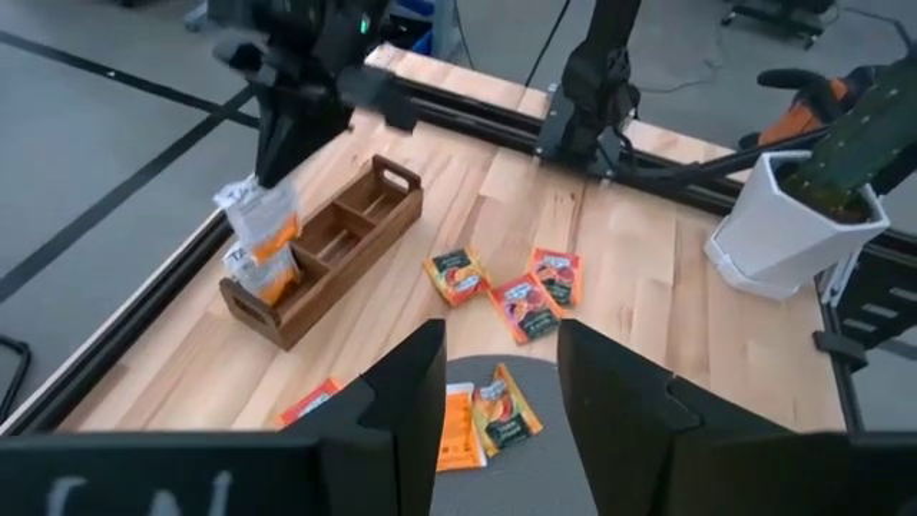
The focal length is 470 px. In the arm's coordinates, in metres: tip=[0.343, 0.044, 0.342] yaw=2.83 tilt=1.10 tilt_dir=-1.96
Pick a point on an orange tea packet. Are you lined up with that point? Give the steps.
Orange tea packet: pixel (507, 423)
Where the gripper would land, going straight down: below the picture
Offset right in the picture ≈ 0.079 m
Offset up in the picture ≈ 0.129 m
Picture right, in the arm's axes = (cos(yaw), sin(yaw)) = (cos(2.83), sin(2.83)) = (-0.952, 0.307)
Picture up, in the arm's axes = (-sin(yaw), cos(yaw)) = (-0.307, -0.952)
Move = offset right · picture right + offset up · picture up = 0.079 · (-0.952, 0.307) + 0.129 · (-0.307, -0.952) = (-0.115, -0.099) m
New position = tip + move = (0.343, 0.044) + (-0.115, -0.099) = (0.228, -0.055) m
Distance to move = √((-0.115)² + (-0.099)²) = 0.152 m
Lined up (within 0.02 m)? 0.152 ≥ 0.02, so no
